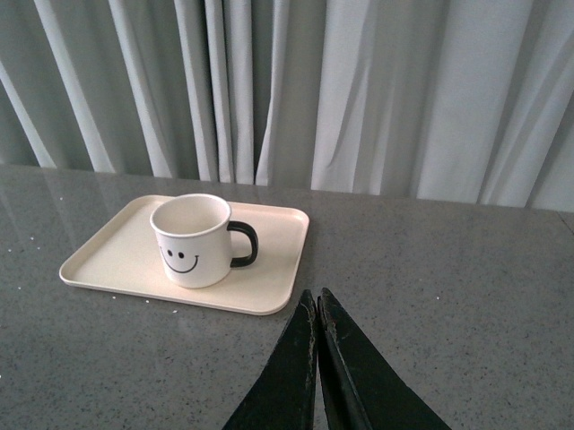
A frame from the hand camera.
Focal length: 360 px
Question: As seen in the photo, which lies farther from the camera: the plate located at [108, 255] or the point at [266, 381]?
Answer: plate located at [108, 255]

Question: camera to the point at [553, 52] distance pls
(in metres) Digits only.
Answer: 0.456

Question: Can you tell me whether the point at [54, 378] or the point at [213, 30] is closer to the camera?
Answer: point at [54, 378]

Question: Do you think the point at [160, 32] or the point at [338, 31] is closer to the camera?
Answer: point at [338, 31]

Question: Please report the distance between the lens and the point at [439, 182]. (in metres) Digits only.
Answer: 0.613

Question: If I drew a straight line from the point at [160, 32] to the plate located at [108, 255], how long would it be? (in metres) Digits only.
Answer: 0.375

